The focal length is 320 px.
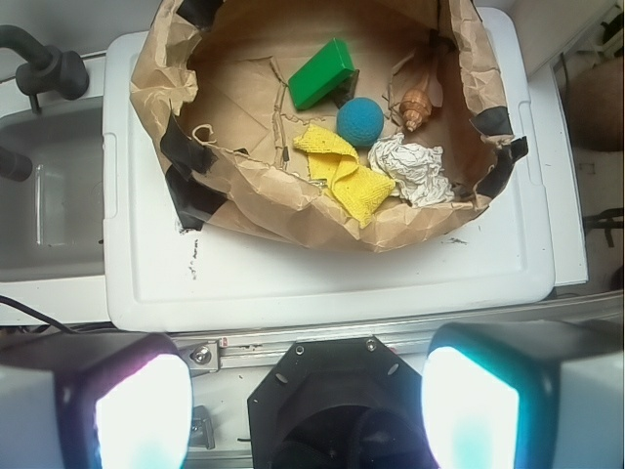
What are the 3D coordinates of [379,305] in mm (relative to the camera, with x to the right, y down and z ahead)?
(72, 58, 281)

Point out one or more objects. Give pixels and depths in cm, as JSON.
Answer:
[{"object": "ball", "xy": [360, 120], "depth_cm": 27.0}, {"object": "green block", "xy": [322, 72], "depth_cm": 27.3}, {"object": "white lid", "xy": [322, 264], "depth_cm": 28.6}]

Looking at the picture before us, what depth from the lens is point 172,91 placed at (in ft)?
0.67

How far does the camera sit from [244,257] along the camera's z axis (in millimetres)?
289

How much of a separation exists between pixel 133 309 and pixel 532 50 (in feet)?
1.45

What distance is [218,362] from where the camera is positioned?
0.914 ft

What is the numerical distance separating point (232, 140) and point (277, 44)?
0.338 feet

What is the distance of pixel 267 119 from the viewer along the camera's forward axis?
0.30 meters

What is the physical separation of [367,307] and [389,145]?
0.462 ft

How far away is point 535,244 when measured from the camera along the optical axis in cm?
28.2

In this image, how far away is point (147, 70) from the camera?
20.5 centimetres

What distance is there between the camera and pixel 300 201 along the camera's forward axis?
0.603ft

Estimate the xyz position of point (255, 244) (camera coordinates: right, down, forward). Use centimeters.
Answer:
(-3.7, 0.5, 28.9)

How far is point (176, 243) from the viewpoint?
29.2cm

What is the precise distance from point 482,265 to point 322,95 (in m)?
0.21
